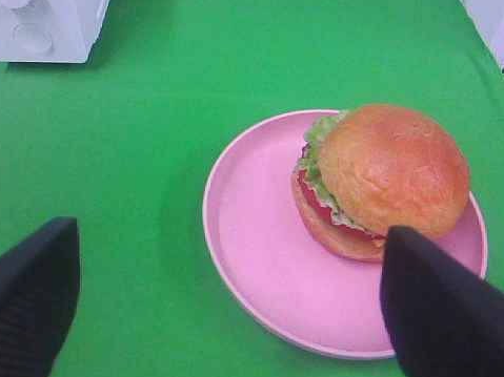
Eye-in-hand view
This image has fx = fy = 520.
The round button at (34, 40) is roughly 3.5 centimeters across.
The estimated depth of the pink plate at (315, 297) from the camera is 36.0 centimeters.
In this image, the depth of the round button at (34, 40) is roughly 50.2 centimeters.
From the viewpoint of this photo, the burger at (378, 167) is 33.1 centimeters away.
